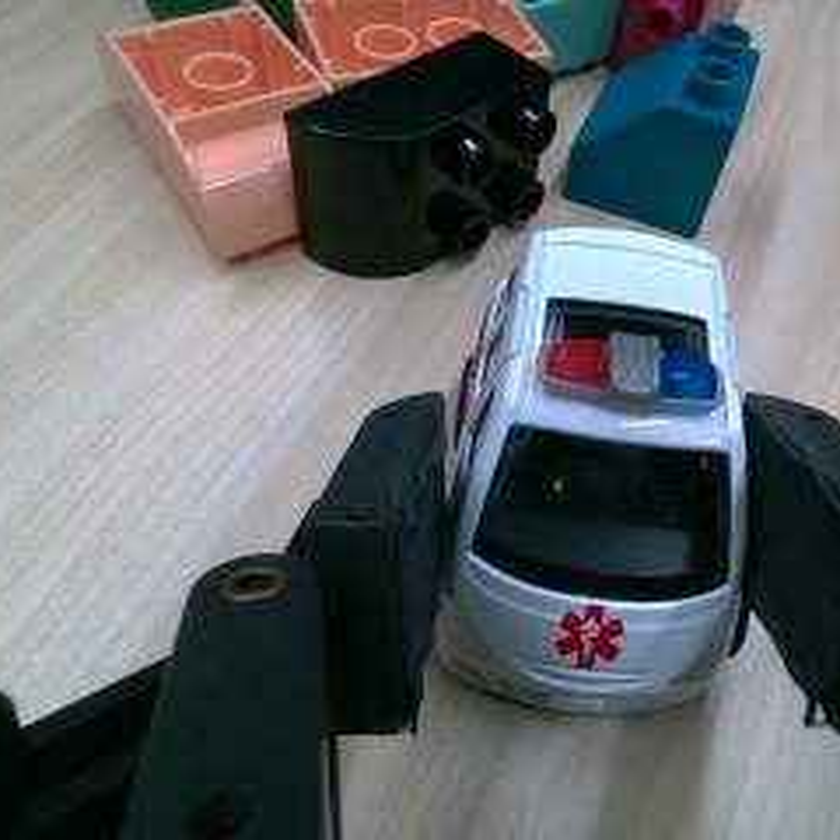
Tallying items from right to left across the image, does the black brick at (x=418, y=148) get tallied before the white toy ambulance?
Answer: no
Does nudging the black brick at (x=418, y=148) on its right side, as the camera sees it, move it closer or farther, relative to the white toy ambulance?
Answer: farther
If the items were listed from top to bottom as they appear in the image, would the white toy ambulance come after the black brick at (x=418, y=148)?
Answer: yes
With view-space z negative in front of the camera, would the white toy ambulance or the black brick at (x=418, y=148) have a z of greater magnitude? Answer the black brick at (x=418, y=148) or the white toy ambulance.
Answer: the black brick
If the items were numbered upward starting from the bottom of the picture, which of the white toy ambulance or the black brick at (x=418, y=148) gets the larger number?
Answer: the black brick
